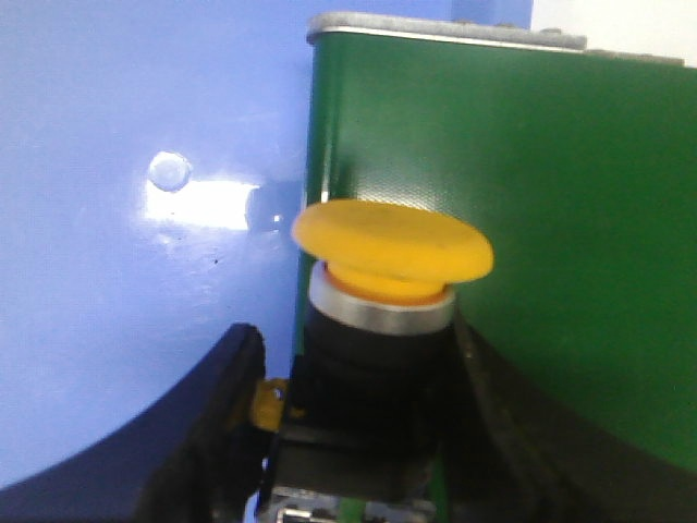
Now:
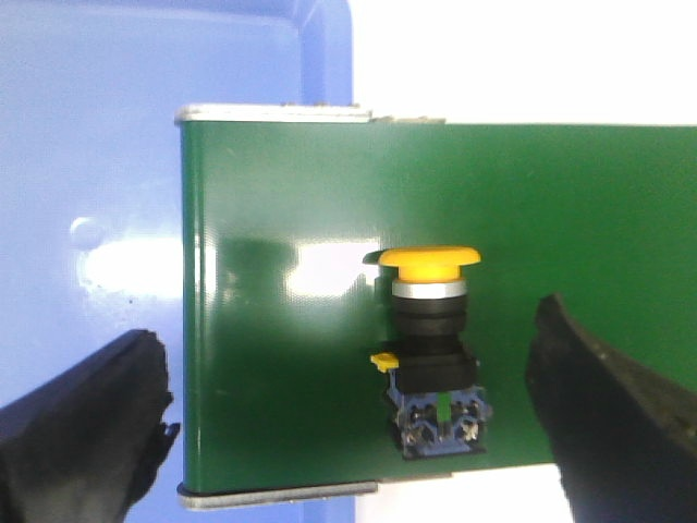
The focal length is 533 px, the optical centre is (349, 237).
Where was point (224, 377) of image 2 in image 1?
hidden
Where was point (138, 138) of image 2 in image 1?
[240, 57]
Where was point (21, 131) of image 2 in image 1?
[97, 34]
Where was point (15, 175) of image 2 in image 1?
[87, 91]
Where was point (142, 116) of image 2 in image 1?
[246, 27]
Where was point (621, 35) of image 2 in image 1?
out of view
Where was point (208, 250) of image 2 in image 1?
hidden
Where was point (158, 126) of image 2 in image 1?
[265, 43]
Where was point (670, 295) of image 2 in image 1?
out of view
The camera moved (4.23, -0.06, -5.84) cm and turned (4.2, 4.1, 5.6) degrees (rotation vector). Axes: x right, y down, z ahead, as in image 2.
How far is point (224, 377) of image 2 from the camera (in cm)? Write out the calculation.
Same point in image 1: hidden, so can't triangulate
Depth by eye ~ 21.3 cm
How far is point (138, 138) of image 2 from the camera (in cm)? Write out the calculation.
Same point in image 1: (240, 57)
Lens distortion: small
Without the rotation = (240, 57) rotated by (-4.2, -4.1, -5.6) degrees = (187, 110)
Disparity in x = 187 - 138 = 49 px
Pixels from centre = 187 - 349 = -162 px
Depth = (focal length * move right - pixels from centre * move ahead) / disparity = (533 * 4.23 - (-162) * (-5.84)) / 49 = (2254.59 - 946.08) / 49 = 1308.51 / 49 = 26.7 cm
